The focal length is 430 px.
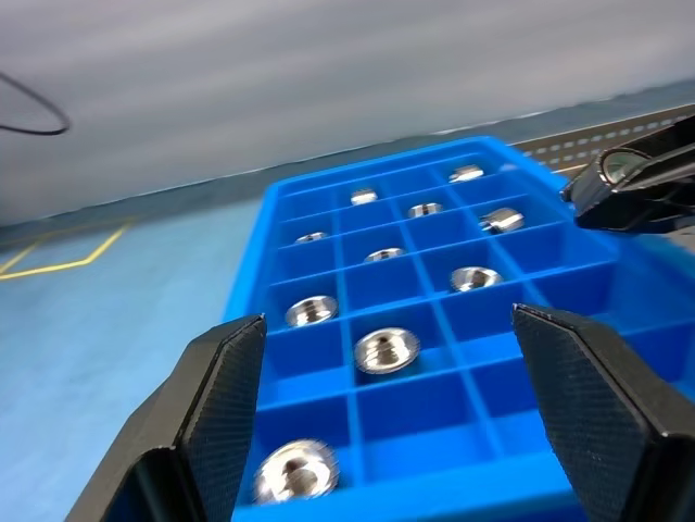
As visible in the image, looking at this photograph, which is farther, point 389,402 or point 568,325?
point 389,402

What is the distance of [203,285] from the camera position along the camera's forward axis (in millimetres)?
398

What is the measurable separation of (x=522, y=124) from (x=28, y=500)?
2.178ft

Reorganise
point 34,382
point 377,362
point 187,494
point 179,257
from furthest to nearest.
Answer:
point 179,257 → point 34,382 → point 377,362 → point 187,494

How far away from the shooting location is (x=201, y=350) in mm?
80

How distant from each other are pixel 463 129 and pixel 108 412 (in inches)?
23.27

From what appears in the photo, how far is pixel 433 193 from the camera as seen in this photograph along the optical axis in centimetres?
36.2

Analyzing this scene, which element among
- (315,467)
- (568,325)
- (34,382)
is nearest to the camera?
(568,325)

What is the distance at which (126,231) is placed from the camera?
22.71 inches

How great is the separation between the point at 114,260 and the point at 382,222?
13.16 inches

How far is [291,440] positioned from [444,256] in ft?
0.483

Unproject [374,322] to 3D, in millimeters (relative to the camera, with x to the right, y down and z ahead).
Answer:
(14, 33, 238)

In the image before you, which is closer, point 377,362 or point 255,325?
point 255,325

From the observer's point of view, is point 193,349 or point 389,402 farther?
point 389,402

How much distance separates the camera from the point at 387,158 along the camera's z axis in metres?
0.416

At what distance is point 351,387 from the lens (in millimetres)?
193

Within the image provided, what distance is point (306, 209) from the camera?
41.0 centimetres

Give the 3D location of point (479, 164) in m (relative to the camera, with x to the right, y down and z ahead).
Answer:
(0.125, -0.095, 0.411)

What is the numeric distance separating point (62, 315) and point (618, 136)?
60.0cm

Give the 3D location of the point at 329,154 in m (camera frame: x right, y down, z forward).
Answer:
(-0.031, -0.174, 0.689)

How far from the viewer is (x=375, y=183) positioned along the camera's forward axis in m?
0.406

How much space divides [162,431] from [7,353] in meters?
0.405

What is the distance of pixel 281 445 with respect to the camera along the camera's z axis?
19.5 centimetres
